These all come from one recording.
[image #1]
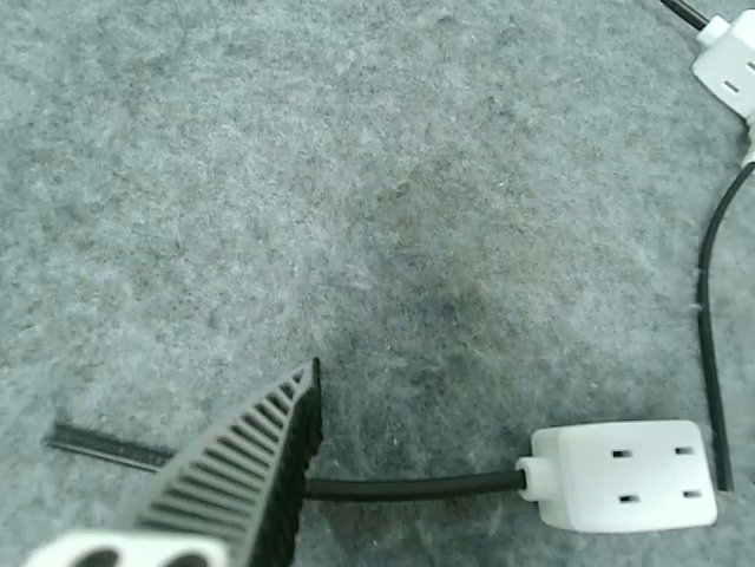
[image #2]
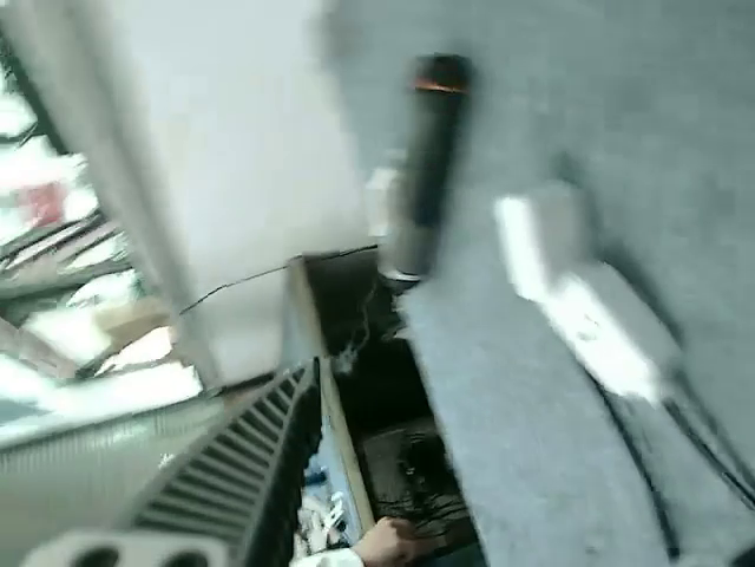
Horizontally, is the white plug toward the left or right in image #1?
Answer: right
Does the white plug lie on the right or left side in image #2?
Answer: right
